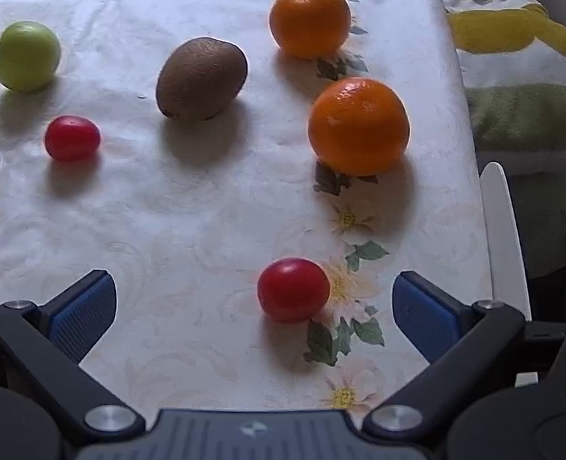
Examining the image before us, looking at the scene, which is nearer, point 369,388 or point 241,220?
point 369,388

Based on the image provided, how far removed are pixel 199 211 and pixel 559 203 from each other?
1.616 feet

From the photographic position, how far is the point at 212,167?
277 millimetres

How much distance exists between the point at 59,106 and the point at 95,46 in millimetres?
69

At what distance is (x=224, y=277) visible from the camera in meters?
0.240

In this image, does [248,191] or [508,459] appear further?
[248,191]

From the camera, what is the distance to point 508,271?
0.213 m

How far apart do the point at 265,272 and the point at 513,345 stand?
15.0 cm

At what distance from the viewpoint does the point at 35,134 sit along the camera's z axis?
0.940 ft

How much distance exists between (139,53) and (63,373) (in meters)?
0.314

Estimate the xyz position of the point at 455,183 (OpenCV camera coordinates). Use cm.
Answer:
(9.6, -2.4, 26.0)

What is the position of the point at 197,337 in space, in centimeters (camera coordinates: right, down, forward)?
(-3.9, 5.1, 22.2)

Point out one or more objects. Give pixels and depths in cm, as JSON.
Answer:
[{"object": "green apple", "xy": [27, 55], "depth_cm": 28.3}, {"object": "brown kiwi", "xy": [201, 78], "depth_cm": 27.0}, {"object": "red tomato", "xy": [73, 137], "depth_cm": 26.4}, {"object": "table", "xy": [179, 217], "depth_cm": 25.8}]

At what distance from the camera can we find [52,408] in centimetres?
6.3

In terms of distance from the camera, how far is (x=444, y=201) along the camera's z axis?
25.6cm

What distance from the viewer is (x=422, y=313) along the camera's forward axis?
0.392 ft

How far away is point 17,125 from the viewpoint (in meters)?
0.290
